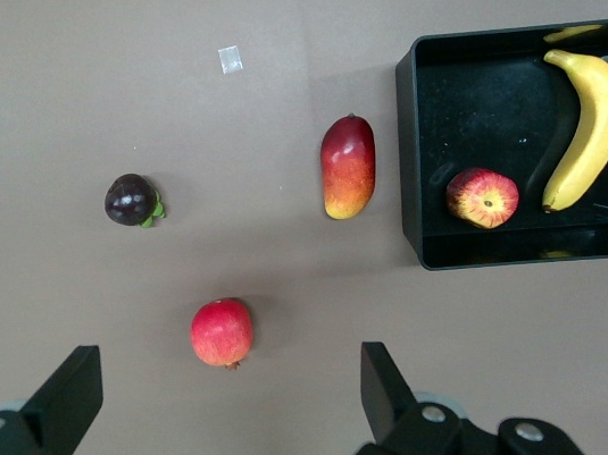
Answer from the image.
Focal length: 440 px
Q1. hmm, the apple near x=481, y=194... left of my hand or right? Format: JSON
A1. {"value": "right"}

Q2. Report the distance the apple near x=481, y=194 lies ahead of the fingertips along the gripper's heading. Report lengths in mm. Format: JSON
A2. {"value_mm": 324}

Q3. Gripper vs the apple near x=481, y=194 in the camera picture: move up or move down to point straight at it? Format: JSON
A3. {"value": "up"}

